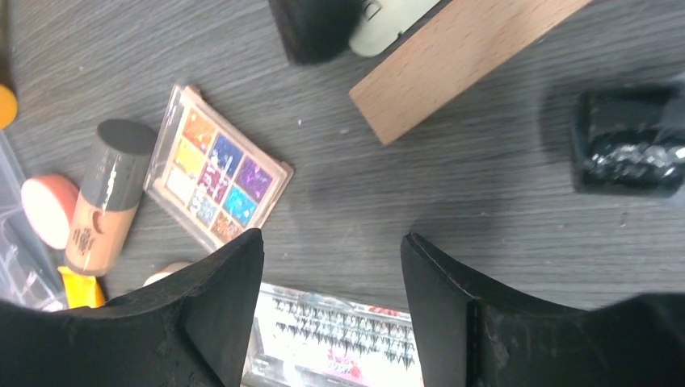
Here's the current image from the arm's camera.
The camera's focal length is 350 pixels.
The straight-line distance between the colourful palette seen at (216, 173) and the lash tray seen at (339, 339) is 11 cm.
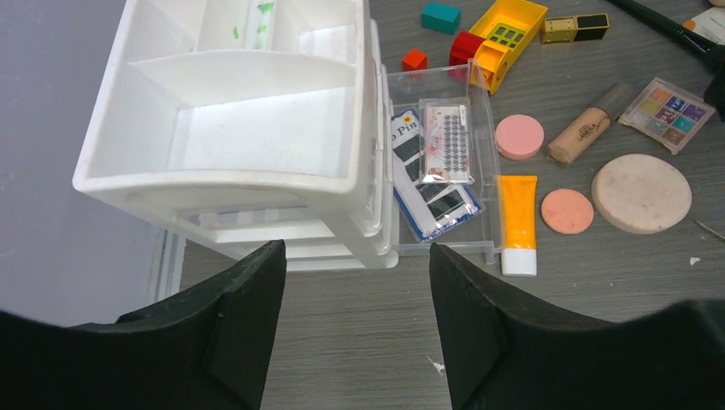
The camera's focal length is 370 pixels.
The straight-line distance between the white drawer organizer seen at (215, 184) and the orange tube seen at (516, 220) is 32 cm.
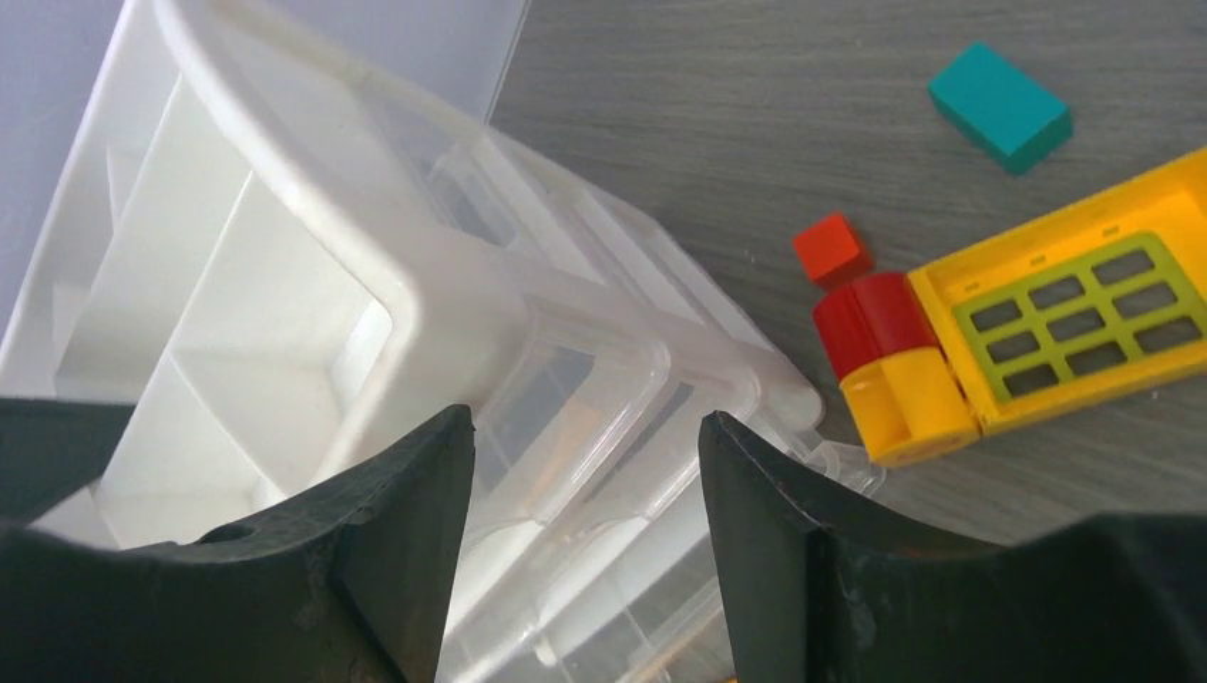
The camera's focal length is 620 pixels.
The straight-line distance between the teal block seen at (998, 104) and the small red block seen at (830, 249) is 8 cm.
